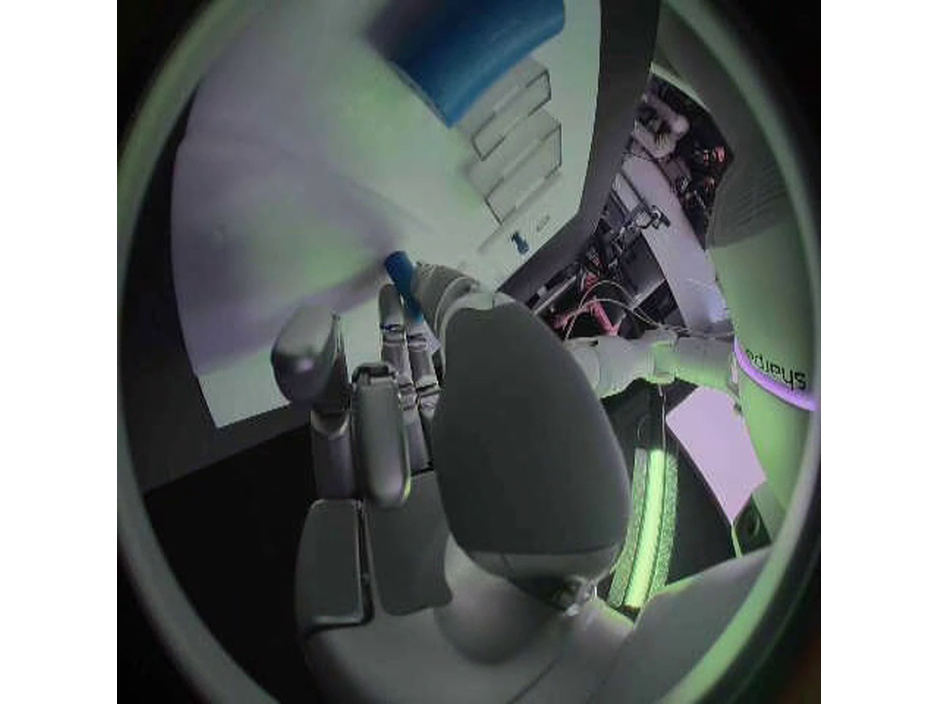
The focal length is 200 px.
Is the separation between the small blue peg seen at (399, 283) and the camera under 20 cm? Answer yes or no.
yes
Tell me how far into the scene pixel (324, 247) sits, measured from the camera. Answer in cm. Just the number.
8.7
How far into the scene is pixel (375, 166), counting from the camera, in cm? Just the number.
7.3
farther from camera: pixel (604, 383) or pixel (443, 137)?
pixel (604, 383)
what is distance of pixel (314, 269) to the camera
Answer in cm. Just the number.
9.2
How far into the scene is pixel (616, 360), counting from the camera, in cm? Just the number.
34.3
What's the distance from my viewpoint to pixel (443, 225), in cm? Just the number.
13.9
